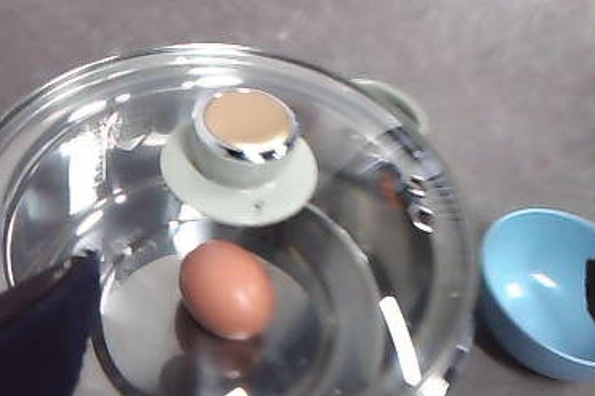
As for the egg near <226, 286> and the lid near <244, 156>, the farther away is the egg.
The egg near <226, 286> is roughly 0.06 m across.
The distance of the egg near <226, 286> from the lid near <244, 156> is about 0.10 m.
